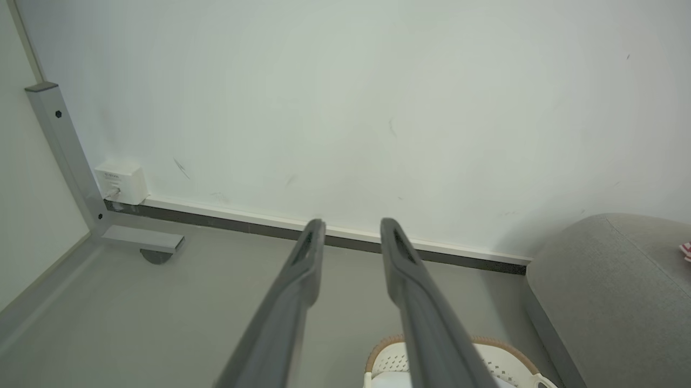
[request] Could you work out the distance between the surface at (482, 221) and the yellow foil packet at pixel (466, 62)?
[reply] not in view
[request] Locate the small white wall box with one point.
[reply] (119, 181)
[request] How far from the camera would you say the surface at (105, 222) is?
[reply] 57.1 cm
